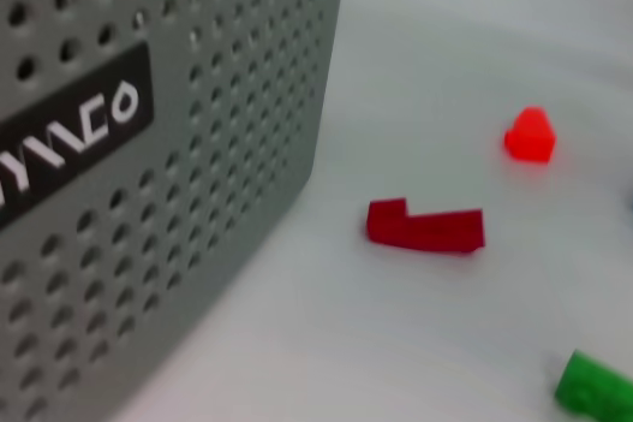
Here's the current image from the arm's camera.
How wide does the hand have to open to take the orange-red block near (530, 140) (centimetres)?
2.4
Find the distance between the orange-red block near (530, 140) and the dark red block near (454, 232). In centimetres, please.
9.6
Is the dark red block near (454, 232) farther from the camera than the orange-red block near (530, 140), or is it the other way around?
orange-red block
